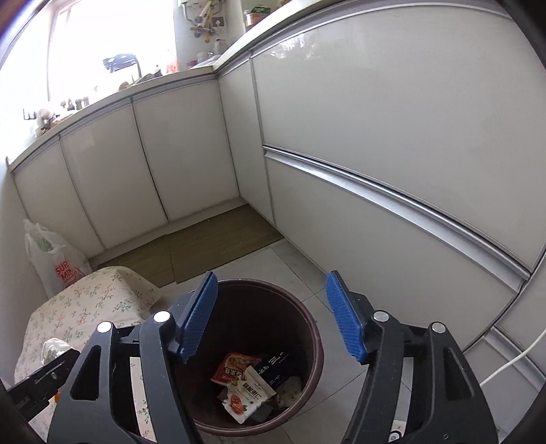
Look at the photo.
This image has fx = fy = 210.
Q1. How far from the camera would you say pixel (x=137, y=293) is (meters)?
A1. It's roughly 0.535 m from the lens.

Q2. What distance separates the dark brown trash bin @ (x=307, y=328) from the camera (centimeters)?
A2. It's about 27.1 cm away.

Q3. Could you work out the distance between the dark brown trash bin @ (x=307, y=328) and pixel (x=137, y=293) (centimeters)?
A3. approx 54.9 cm

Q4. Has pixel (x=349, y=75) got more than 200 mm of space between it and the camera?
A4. Yes

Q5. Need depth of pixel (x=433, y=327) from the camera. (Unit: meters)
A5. 0.058 m from the camera.

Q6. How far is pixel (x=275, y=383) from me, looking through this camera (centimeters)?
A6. Maybe 33.4 cm.

